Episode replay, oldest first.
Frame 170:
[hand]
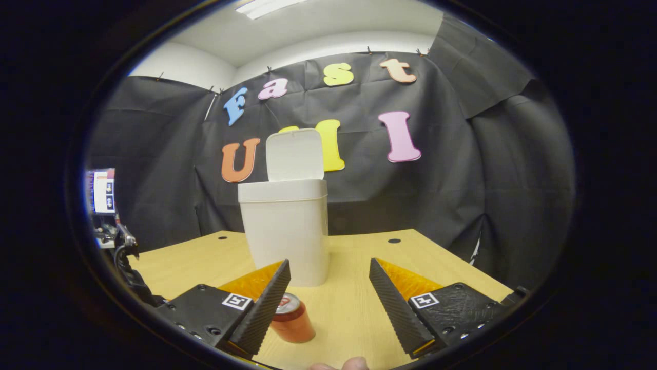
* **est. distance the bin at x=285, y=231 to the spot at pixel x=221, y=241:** 611 millimetres
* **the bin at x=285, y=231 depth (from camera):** 337 millimetres
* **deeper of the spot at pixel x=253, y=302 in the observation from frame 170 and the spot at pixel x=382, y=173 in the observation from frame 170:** the spot at pixel x=382, y=173 in the observation from frame 170
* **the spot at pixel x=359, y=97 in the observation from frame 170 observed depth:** 770 millimetres
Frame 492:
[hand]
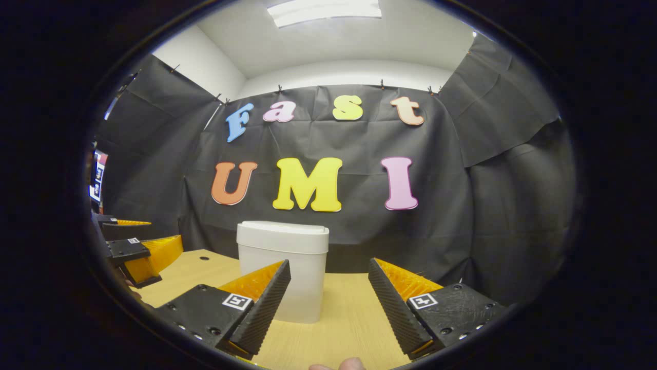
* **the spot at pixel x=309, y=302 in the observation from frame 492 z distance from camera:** 290 millimetres
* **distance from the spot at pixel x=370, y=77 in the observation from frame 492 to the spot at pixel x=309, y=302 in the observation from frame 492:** 2077 millimetres
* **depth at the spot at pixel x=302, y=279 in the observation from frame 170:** 350 millimetres
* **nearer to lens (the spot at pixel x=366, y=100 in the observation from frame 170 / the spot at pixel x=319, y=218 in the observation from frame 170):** the spot at pixel x=319, y=218 in the observation from frame 170
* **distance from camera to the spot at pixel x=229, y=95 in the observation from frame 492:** 1450 millimetres
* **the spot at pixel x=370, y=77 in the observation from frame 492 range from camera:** 1353 millimetres
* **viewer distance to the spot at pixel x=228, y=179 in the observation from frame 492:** 864 millimetres
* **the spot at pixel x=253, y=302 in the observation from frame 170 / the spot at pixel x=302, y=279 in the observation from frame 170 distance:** 336 millimetres
